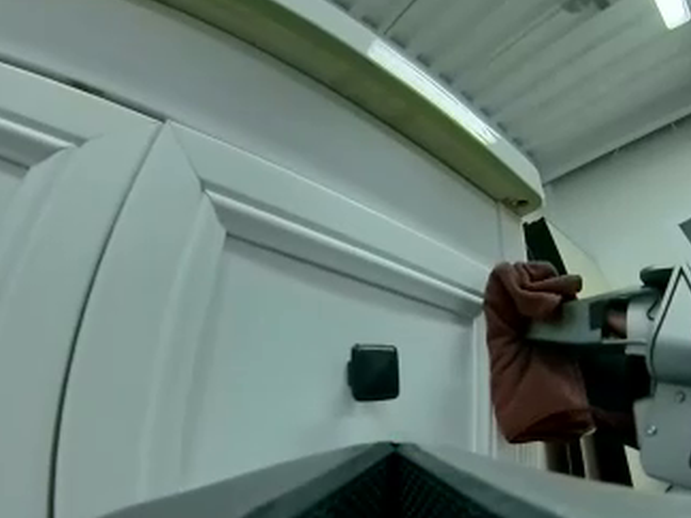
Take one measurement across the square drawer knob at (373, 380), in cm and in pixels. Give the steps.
Actual size ≈ 3.1 cm
Edges: (373, 344), (373, 401)
Apparent size = 401 - 344 = 57 px
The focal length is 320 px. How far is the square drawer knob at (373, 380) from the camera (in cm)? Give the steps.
Depth = focal length * actual size / apparent size = 320 * 3.1 / 57 = 17.4 cm
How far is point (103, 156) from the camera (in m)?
0.119
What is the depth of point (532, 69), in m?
2.001
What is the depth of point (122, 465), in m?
0.097
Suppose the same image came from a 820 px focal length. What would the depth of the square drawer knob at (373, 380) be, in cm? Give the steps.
Depth = focal length * actual size / apparent size = 820 * 3.1 / 57 = 44.6 cm
